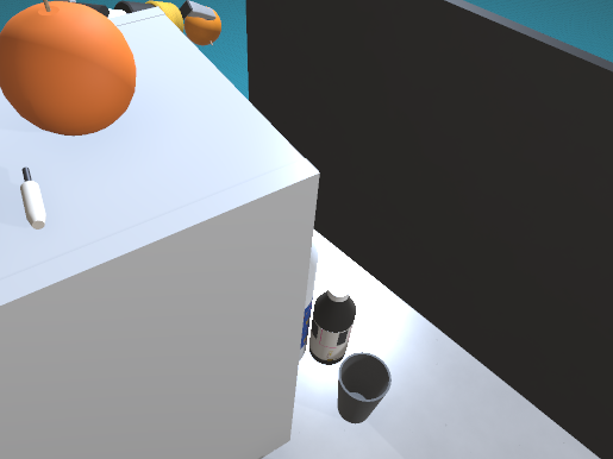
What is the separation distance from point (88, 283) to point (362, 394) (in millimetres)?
568

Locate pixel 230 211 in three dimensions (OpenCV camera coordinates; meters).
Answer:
(-0.045, -0.011, 0.293)

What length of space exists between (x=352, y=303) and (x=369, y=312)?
15.8 centimetres

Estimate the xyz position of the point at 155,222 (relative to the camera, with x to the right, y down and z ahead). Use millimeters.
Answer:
(-87, -4, 282)

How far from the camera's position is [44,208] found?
279 mm

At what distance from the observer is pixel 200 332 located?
0.36m

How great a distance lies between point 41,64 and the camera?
0.27 meters

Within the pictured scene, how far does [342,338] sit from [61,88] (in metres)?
0.54

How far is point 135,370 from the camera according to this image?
34.9cm

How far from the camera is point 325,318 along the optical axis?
2.278 ft

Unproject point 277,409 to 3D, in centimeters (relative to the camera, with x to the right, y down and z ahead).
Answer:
(-3.4, 21.4, 58.2)

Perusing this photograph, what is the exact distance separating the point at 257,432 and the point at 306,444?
5.27 inches

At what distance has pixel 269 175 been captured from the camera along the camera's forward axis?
0.31 metres

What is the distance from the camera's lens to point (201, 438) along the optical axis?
19.99 inches

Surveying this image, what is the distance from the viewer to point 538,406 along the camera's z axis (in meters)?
0.99

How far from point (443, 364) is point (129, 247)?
65.0cm

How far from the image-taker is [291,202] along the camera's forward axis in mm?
322

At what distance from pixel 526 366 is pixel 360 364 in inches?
17.15
